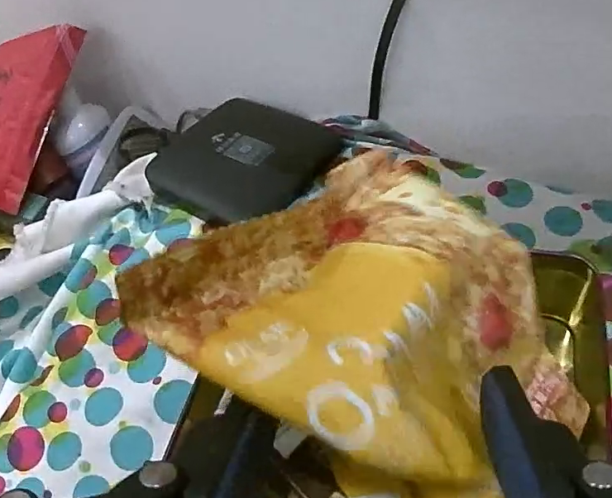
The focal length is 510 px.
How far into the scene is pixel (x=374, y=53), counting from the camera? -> 31.4 cm
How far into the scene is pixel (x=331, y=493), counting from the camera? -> 12.6 cm
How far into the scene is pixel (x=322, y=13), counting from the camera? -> 31.0 cm
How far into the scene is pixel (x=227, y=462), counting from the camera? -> 8.7 cm
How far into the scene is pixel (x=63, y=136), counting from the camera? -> 42.7 cm
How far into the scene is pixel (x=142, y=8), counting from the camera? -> 37.7 cm
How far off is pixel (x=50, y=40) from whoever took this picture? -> 40.0 cm
